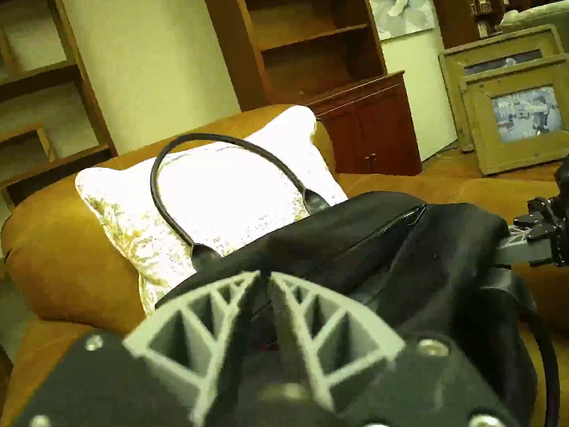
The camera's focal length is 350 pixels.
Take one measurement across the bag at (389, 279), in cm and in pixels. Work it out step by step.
True size ≈ 45.2 cm
Opposite edges: (153, 200), (517, 323)
Size in pixels = √((517 - 153)² + (323 - 200)²) = 384 px
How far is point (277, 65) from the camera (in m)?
2.015
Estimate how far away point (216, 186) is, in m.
0.521
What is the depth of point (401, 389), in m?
0.064
